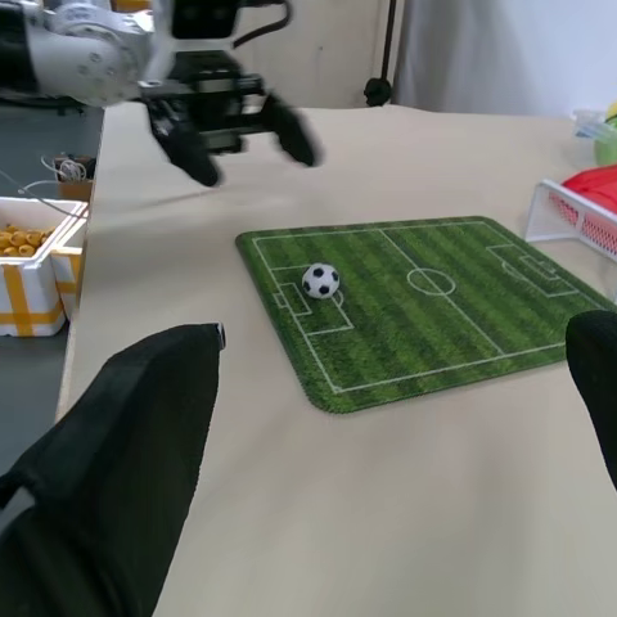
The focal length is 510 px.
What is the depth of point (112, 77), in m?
0.35
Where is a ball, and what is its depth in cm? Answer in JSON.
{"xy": [320, 282], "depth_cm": 31.5}
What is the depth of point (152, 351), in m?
0.08
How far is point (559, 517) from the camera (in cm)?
20.5
